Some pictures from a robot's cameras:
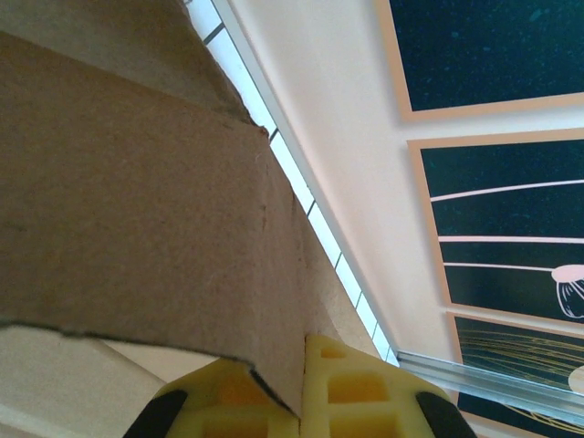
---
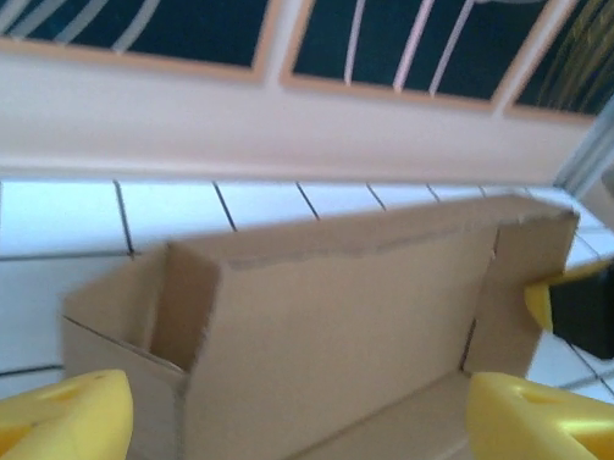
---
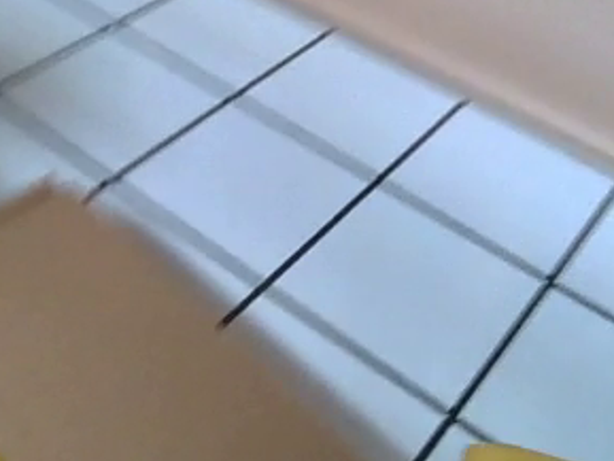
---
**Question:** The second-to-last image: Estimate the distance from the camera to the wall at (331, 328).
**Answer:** 281 millimetres

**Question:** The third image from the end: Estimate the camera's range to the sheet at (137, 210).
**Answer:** 60 millimetres

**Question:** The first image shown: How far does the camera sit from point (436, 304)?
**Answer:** 567 millimetres

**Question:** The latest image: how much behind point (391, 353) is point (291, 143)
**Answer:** 87 millimetres

